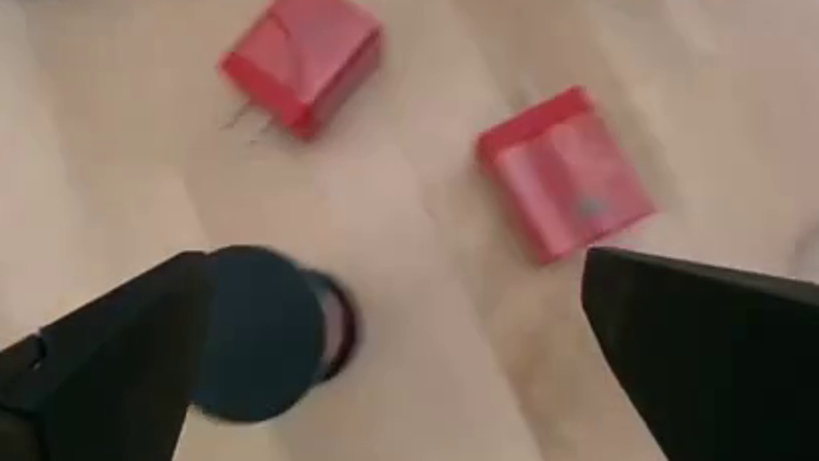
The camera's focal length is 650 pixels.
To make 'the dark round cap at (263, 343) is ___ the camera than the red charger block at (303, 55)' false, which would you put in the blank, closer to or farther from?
farther from

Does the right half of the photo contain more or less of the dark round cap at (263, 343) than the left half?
less

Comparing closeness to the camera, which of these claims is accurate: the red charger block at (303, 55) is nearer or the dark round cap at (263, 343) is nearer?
the dark round cap is nearer

